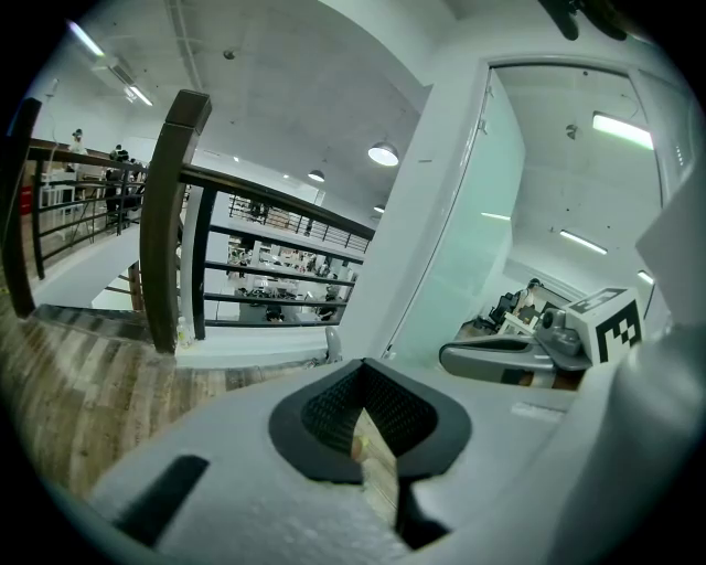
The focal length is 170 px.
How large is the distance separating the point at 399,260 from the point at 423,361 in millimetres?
899

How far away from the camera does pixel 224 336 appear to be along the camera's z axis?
0.807 metres

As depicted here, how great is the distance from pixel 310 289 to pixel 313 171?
3.884 meters

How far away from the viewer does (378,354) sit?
2.797 ft

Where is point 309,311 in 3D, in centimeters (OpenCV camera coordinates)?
(-153.7, 102.3, 504.2)

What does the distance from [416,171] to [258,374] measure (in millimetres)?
1456

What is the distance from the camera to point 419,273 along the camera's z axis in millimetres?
735

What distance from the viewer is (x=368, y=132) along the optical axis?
119.80 inches

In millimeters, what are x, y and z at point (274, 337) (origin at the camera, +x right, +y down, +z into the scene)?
(-558, 385, 999)

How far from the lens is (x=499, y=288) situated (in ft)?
11.655

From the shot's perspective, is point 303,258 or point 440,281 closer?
point 440,281

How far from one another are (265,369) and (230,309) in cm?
233.5

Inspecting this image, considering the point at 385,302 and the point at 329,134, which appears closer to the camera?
the point at 385,302

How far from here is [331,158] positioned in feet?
14.362

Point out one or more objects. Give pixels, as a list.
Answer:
- dark railing (174,221)

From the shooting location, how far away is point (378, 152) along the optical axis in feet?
7.284

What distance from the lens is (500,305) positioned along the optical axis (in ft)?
10.408

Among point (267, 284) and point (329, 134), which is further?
point (267, 284)
